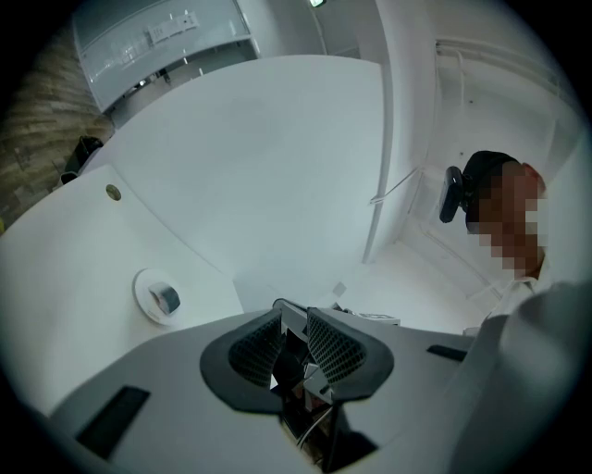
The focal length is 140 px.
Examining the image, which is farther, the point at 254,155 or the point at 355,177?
the point at 355,177

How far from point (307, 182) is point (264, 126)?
1.179ft

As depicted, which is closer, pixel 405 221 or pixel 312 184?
pixel 312 184

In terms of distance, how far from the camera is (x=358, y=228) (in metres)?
1.370

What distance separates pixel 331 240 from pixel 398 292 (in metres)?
1.639

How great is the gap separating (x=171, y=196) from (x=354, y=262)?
6.758 ft

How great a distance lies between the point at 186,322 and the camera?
11.52 inches

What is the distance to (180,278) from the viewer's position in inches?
15.27

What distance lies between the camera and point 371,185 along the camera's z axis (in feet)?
3.568

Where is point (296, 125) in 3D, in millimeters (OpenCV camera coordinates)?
(3, -494, 518)

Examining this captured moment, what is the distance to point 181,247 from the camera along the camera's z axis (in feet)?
1.605

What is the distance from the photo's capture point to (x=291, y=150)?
0.579m

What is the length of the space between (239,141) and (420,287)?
9.266 ft

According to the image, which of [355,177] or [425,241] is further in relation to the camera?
[425,241]

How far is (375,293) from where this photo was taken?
1.895 metres

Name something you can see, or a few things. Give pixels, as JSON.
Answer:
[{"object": "plate", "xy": [144, 285]}]

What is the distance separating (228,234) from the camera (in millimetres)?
643

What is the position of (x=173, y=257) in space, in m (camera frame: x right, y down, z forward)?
(-0.440, 0.073, 0.406)
